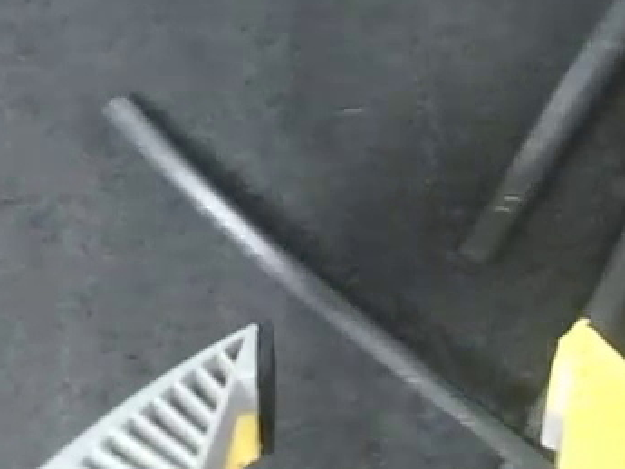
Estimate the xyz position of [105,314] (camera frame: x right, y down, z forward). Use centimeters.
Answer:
(-3.6, 1.4, 14.5)

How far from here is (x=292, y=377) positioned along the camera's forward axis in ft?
0.482

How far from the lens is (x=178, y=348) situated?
0.146 metres

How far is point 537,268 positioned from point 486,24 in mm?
42

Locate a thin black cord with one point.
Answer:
(278, 263)

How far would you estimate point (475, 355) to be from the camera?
0.473ft

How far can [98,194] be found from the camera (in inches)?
5.49

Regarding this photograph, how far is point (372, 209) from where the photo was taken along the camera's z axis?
0.138 metres

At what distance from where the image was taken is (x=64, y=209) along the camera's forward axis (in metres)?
0.141

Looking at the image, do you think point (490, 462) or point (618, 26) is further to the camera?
point (490, 462)

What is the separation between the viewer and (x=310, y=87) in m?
0.133

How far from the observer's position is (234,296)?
14.3 centimetres

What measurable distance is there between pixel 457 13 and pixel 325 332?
0.058m

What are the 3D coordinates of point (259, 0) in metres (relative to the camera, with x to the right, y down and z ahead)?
(-0.008, -0.037, 0.130)

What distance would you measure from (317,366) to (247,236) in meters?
0.027
